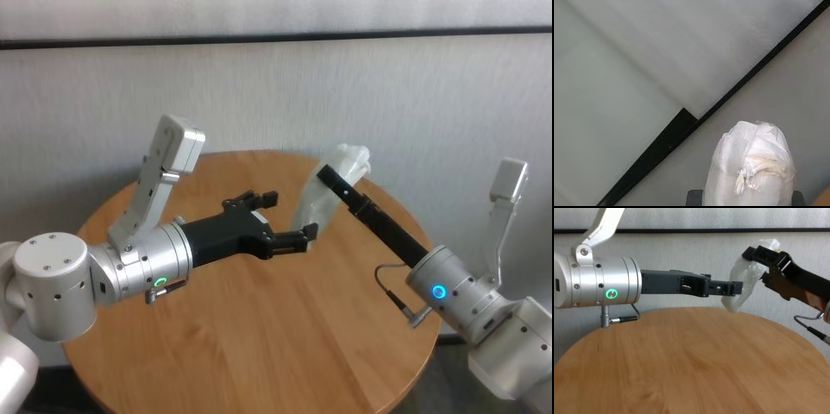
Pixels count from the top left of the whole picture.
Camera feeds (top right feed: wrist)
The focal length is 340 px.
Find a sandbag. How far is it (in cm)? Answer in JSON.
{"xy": [748, 190], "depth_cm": 13.6}
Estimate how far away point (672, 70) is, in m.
0.70
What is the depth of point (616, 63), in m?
0.81
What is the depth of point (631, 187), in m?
1.25
